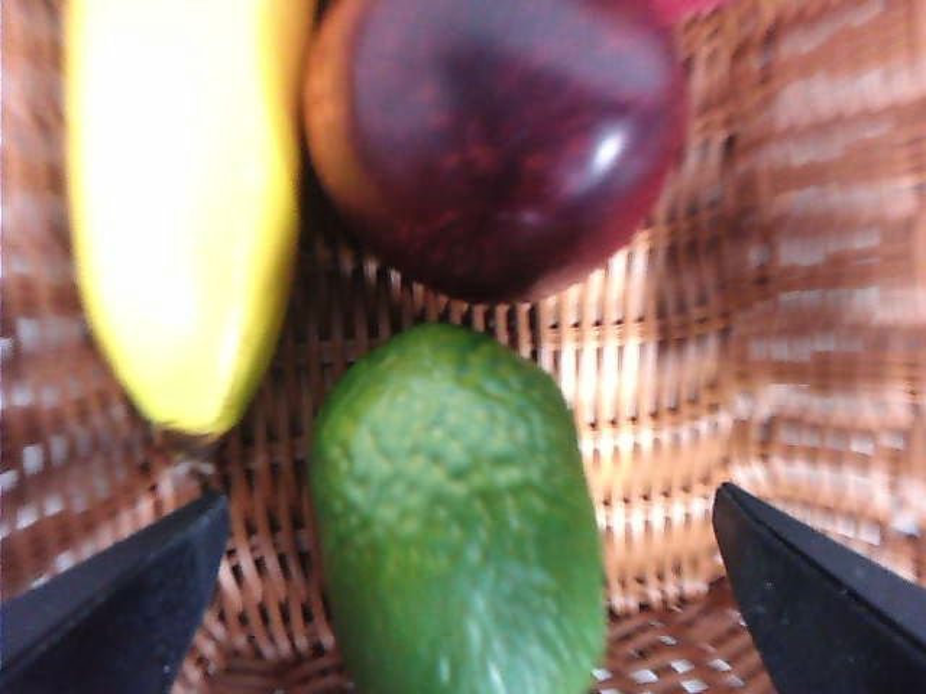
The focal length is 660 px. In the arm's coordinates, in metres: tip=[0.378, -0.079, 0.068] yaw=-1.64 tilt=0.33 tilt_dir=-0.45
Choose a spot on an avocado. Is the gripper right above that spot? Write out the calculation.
Avocado: pixel (455, 508)
Going straight down, the gripper lands at: (479, 505)
Error right in the image: about -0.005 m
Error up in the image: about 0.006 m
Image right, in the arm's axes = (cos(yaw), sin(yaw)) = (cos(-1.64), sin(-1.64)) = (-0.069, -0.998)
Image up, in the arm's axes = (-sin(yaw), cos(yaw)) = (0.998, -0.069)
Move = error right * image right + error up * image up = -0.005 * (-0.069, -0.998) + 0.006 * (0.998, -0.069) = (0.006, 0.005) m
New position = tip + move = (0.378, -0.079) + (0.006, 0.005) = (0.384, -0.074) m
Length of the move = sqrt(0.006^2 + 0.005^2) = 0.008 m
Lined up (within 0.02 m)? 0.008 < 0.02, so yes
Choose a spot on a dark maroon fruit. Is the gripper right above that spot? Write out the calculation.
Dark maroon fruit: pixel (494, 130)
Going straight down, the gripper lands at: (479, 505)
Error right in the image: about 0.000 m
Error up in the image: about 0.063 m
Image right, in the arm's axes = (cos(yaw), sin(yaw)) = (cos(-1.64), sin(-1.64)) = (-0.069, -0.998)
Image up, in the arm's axes = (-sin(yaw), cos(yaw)) = (0.998, -0.069)
Move = error right * image right + error up * image up = 0.000 * (-0.069, -0.998) + 0.063 * (0.998, -0.069) = (0.063, -0.004) m
New position = tip + move = (0.378, -0.079) + (0.063, -0.004) = (0.441, -0.083) m
Length of the move = sqrt(0.063^2 + (-0.004)^2) = 0.063 m
Lined up (within 0.02 m)? 0.063 >= 0.02, so no
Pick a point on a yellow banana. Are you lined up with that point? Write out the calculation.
Yellow banana: pixel (174, 203)
Going straight down, the gripper lands at: (479, 505)
Error right in the image: about -0.051 m
Error up in the image: about 0.056 m
Image right, in the arm's axes = (cos(yaw), sin(yaw)) = (cos(-1.64), sin(-1.64)) = (-0.069, -0.998)
Image up, in the arm's axes = (-sin(yaw), cos(yaw)) = (0.998, -0.069)
Move = error right * image right + error up * image up = -0.051 * (-0.069, -0.998) + 0.056 * (0.998, -0.069) = (0.059, 0.047) m
New position = tip + move = (0.378, -0.079) + (0.059, 0.047) = (0.437, -0.032) m
Length of the move = sqrt(0.059^2 + 0.047^2) = 0.075 m
Lined up (within 0.02 m)? 0.075 >= 0.02, so no
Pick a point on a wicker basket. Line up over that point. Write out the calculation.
Wicker basket: pixel (810, 288)
Going straight down, the gripper lands at: (479, 505)
Error right in the image: about 0.074 m
Error up in the image: about 0.041 m
Image right, in the arm's axes = (cos(yaw), sin(yaw)) = (cos(-1.64), sin(-1.64)) = (-0.069, -0.998)
Image up, in the arm's axes = (-sin(yaw), cos(yaw)) = (0.998, -0.069)
Move = error right * image right + error up * image up = 0.074 * (-0.069, -0.998) + 0.041 * (0.998, -0.069) = (0.036, -0.077) m
New position = tip + move = (0.378, -0.079) + (0.036, -0.077) = (0.414, -0.156) m
Length of the move = sqrt(0.036^2 + (-0.077)^2) = 0.085 m
Lined up to begin with (within 0.02 m)? 0.085 >= 0.02, so no
